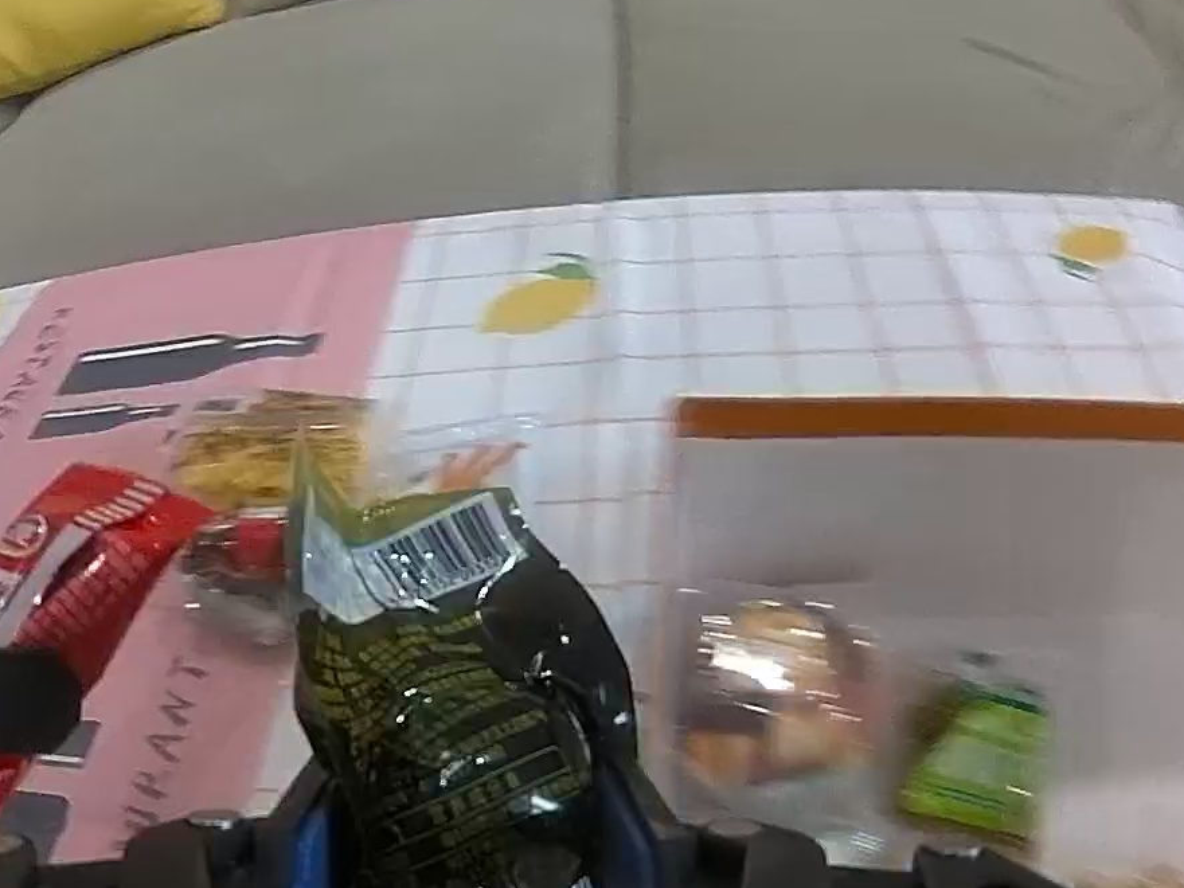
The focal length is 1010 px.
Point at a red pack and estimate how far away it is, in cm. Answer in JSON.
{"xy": [71, 572], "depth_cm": 15.9}
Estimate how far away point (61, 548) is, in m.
0.161
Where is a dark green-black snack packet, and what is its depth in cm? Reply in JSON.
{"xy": [467, 693], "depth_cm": 12.4}
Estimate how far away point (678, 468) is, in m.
0.301
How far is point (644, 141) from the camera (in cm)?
67.3
